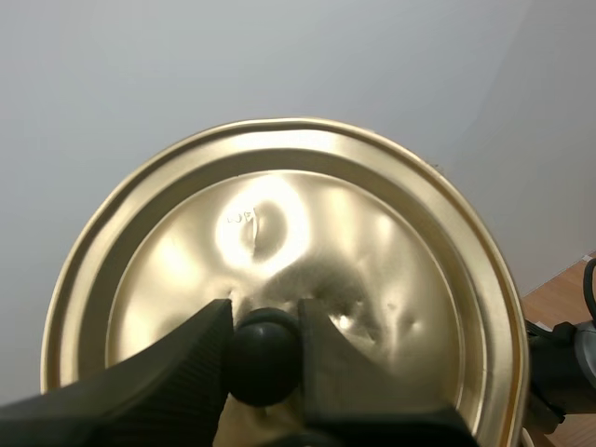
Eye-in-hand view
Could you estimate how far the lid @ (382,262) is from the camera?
14.1 cm
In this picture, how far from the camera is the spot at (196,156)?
14.5 cm
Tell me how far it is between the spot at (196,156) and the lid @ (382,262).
8.5 cm
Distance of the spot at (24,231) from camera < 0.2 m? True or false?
false
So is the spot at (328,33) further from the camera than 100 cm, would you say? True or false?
false
